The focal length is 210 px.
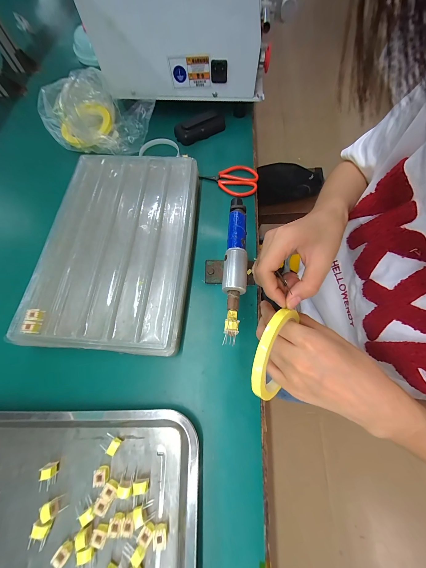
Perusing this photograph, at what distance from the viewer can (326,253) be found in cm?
22.0

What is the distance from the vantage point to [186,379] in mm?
293

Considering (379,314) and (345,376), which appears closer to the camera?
(345,376)

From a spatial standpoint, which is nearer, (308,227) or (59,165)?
(308,227)

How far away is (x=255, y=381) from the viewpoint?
0.670 ft

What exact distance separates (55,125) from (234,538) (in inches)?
28.54

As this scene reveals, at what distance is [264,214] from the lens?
72.9 cm

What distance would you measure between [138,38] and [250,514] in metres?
0.826

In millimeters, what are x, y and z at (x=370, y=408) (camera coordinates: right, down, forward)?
(146, 116, 195)

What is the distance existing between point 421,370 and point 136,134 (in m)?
0.566

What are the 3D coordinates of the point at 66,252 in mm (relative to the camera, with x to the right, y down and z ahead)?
(-223, -48, 319)

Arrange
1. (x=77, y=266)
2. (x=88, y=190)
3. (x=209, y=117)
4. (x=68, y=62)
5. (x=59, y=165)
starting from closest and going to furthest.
(x=77, y=266) < (x=88, y=190) < (x=209, y=117) < (x=59, y=165) < (x=68, y=62)

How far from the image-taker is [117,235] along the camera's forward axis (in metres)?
0.332

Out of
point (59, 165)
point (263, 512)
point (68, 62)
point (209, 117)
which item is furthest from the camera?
point (68, 62)

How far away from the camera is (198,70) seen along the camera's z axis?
39.1 centimetres

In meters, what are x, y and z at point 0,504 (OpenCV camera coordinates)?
(-0.251, 0.261, 0.248)

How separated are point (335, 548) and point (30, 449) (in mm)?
1105

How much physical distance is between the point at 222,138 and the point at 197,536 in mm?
643

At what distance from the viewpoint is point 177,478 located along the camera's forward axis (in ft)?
0.821

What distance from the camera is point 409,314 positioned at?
22.0cm

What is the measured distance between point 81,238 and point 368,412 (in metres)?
0.425

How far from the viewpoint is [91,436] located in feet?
0.875
